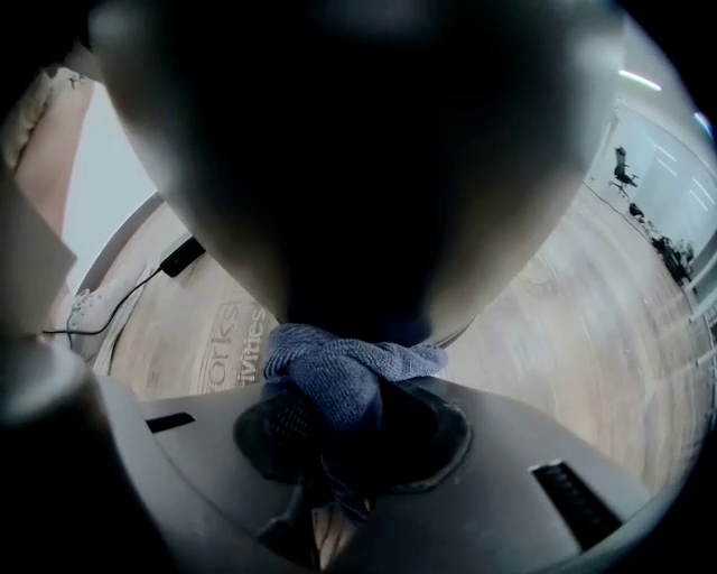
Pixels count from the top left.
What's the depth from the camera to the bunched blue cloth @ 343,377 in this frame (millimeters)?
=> Around 73 mm
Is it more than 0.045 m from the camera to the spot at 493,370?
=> Yes
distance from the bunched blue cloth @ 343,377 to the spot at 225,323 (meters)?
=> Around 0.142 m
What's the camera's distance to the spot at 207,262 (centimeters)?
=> Around 19.9 cm
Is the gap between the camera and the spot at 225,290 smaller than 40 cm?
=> Yes
